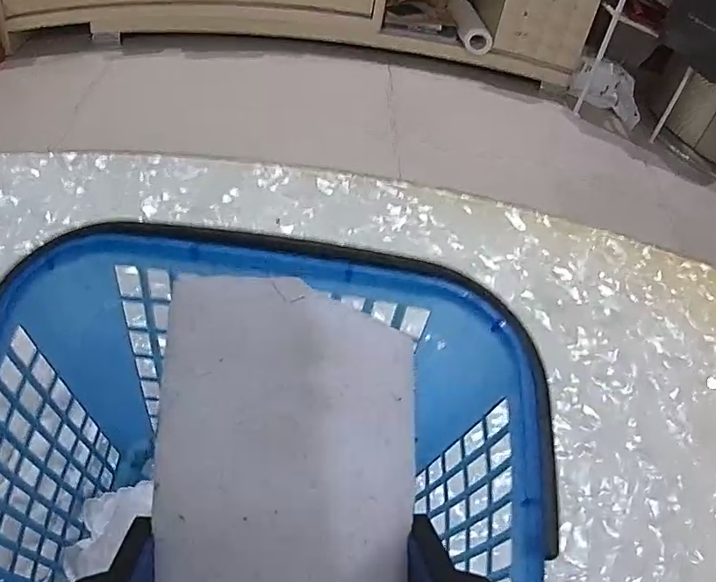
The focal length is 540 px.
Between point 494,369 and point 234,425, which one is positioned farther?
point 494,369

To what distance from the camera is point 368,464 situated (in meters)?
0.102

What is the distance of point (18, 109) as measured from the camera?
112.5 centimetres

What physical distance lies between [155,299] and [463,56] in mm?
1493

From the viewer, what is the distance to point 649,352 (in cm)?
35.6

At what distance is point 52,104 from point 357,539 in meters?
1.395

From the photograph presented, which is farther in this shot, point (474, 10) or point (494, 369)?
point (474, 10)

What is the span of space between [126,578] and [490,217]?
0.376 metres

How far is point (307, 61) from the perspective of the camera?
4.504 feet

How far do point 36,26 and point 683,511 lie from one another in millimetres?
1788

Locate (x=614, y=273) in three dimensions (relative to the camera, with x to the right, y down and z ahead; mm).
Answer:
(207, -21, 399)

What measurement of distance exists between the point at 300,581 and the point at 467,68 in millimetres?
1639

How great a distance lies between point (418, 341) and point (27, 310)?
0.443ft

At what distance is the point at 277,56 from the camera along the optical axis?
1.375m

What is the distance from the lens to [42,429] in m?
0.161

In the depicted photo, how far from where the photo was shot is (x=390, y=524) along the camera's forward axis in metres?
0.098

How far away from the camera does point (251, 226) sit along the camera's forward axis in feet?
1.175

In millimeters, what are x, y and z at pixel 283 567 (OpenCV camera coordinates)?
(-13, 52, 91)

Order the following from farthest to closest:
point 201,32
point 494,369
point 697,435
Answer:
point 201,32, point 697,435, point 494,369

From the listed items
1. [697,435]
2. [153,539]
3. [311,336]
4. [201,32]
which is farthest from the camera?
[201,32]

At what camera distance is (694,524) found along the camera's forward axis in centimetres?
27.6

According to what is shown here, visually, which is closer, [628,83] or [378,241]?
[378,241]

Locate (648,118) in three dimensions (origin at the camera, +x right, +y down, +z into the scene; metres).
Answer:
(0.972, -0.605, 1.543)
